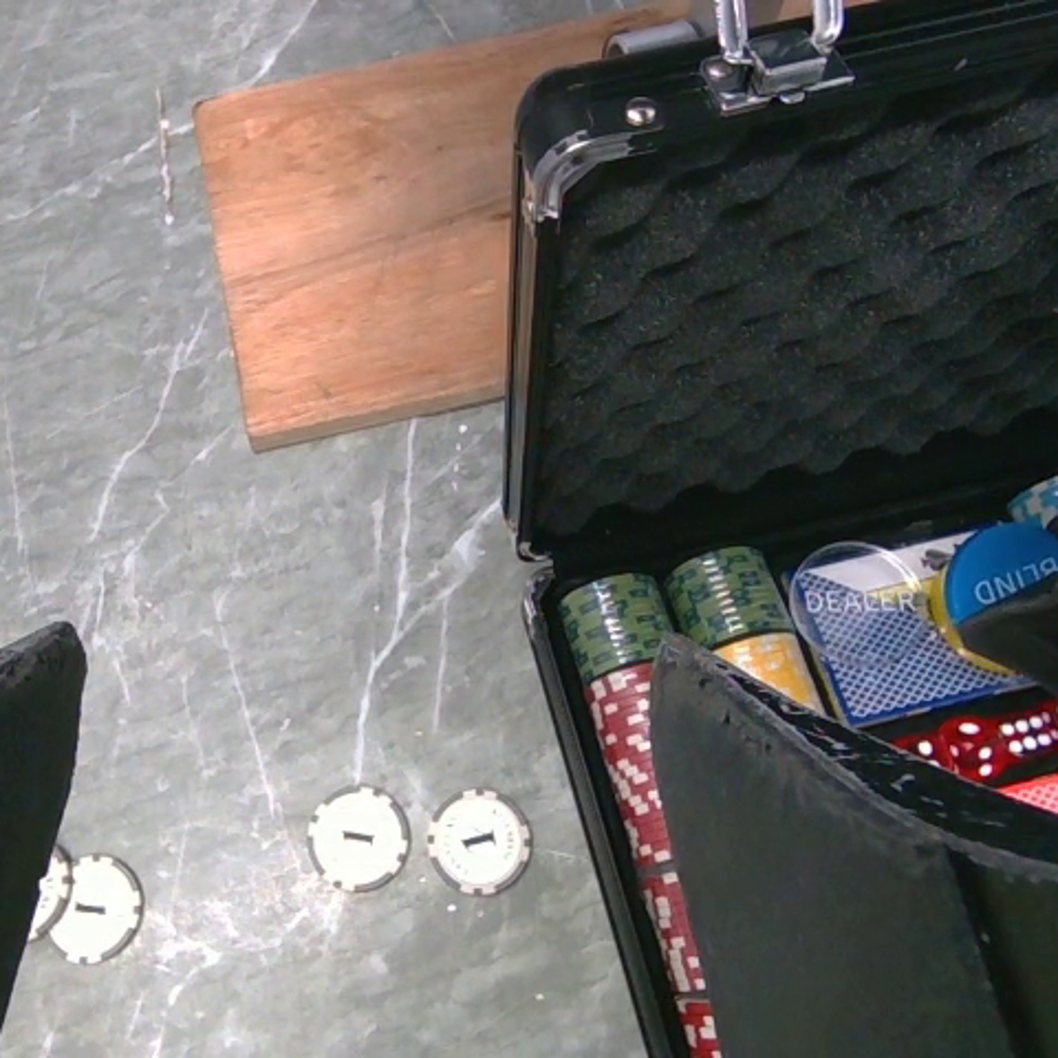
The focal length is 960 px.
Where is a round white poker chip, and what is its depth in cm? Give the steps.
Pixel: (358, 825)
Edges: (359, 785), (359, 891)
Apparent size = 891 - 785 = 106 px
Real size ≈ 4.0 cm
Depth = focal length * real size / apparent size = 960 * 4.0 / 106 = 36.2 cm
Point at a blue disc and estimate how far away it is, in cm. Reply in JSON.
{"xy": [1008, 556], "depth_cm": 35.6}
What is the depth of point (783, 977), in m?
0.096
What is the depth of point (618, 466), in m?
0.349
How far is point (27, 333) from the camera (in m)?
0.485
